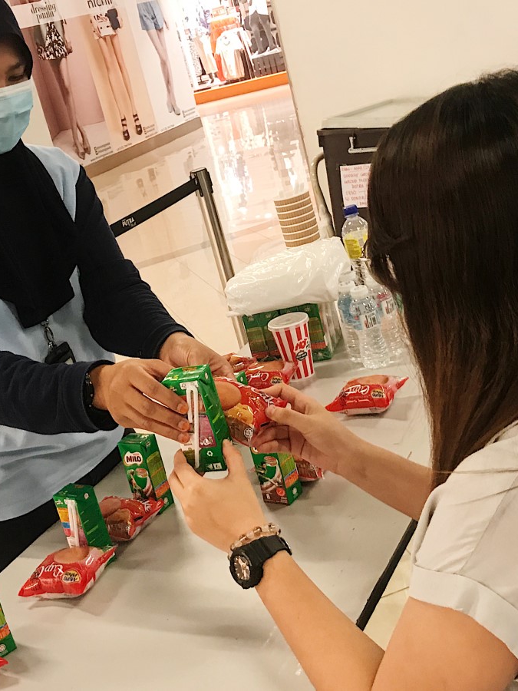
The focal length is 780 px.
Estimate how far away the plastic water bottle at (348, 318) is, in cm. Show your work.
Edge pixels: (343, 273), (351, 362)
Physical size ≈ 23.4 cm
Size in pixels = √((351 − 343)² + (362 − 273)²) = 89 px
Distance from the camera = focal length × physical size / size in pixels = 780 × 23.4 / 89 = 205.1 cm
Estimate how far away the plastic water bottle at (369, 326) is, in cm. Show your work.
Edge pixels: (359, 284), (377, 369)
Physical size ≈ 22.0 cm
Size in pixels = √((377 − 359)² + (369 − 284)²) = 87 px
Distance from the camera = focal length × physical size / size in pixels = 780 × 22.0 / 87 = 197.2 cm
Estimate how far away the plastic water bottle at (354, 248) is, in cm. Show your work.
Edge pixels: (355, 204), (355, 280)
Physical size ≈ 21.9 cm
Size in pixels = 280 − 204 = 76 px
Distance from the camera = focal length × physical size / size in pixels = 780 × 21.9 / 76 = 224.8 cm
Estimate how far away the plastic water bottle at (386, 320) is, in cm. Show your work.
Edge pixels: (369, 268), (399, 363)
Physical size ≈ 25.8 cm
Size in pixels = √((399 − 369)² + (363 − 268)²) = 100 px
Distance from the camera = focal length × physical size / size in pixels = 780 × 25.8 / 100 = 201.2 cm
